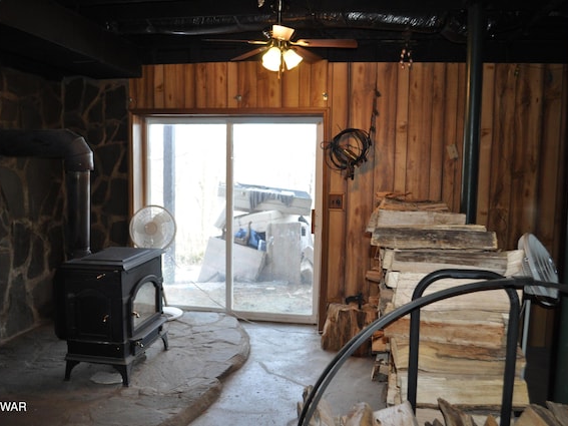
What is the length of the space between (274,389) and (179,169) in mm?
2643

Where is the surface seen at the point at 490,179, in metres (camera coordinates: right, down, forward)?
(2.02, -0.32, 4.70)

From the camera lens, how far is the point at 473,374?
88.6 inches

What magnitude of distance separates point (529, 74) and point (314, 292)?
301cm

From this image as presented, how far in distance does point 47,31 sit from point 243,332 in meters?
3.12

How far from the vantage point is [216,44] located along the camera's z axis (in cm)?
492

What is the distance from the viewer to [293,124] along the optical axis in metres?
4.99

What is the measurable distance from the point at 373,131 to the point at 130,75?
2544mm

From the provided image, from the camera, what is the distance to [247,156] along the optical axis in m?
5.09

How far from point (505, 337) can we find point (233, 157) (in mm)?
3447

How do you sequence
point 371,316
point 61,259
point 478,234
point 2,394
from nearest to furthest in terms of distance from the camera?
point 478,234
point 2,394
point 371,316
point 61,259

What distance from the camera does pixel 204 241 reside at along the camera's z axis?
208 inches

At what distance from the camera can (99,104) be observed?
506 centimetres

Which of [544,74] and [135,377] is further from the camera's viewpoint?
[544,74]

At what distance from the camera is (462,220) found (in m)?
3.36

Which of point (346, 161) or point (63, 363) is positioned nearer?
point (63, 363)

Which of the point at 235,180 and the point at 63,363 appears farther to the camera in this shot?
the point at 235,180

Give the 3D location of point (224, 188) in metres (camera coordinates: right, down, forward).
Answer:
(-0.64, -0.26, 5.15)

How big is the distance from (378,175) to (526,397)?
2.85m

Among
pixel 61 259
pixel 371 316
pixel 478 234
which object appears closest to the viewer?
pixel 478 234

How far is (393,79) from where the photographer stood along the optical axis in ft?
15.4

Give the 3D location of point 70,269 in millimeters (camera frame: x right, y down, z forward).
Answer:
(-1537, 404, 3386)

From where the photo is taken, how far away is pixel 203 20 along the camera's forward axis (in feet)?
13.5
